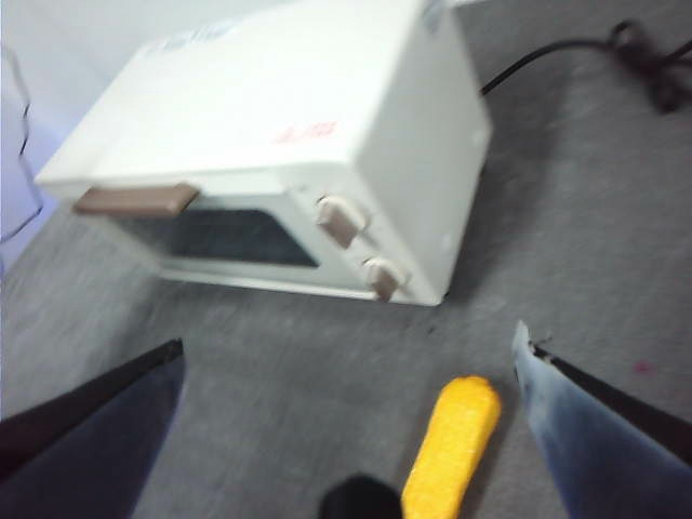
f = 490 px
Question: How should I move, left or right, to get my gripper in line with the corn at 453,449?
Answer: To bring the tool in line with the corn at 453,449, nudge it right.

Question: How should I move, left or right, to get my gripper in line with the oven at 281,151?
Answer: To bring the tool in line with the oven at 281,151, nudge it left.

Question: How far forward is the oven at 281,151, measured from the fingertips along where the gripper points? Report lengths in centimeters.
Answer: Only counting the approach direction, the oven at 281,151 is forward of the fingertip plane by 21cm.

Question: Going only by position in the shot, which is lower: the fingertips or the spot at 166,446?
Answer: The spot at 166,446 is lower in the shot.

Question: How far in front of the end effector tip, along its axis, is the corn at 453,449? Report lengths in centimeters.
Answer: Looking down the gripper's axis, the fingertips are behind the corn at 453,449 by 15cm.

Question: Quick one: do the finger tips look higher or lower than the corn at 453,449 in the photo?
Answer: The finger tips are higher in the photo.

